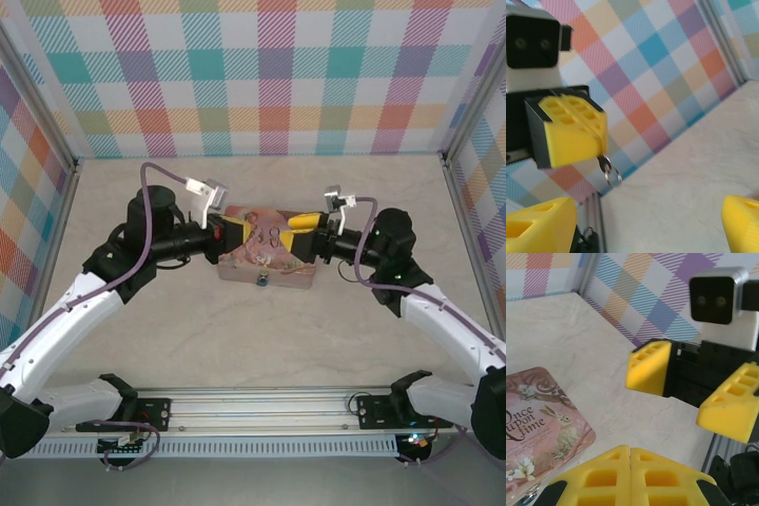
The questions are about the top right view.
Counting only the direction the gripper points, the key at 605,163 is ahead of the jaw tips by 53 millimeters.
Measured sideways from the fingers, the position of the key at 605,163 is 30 millimeters left.
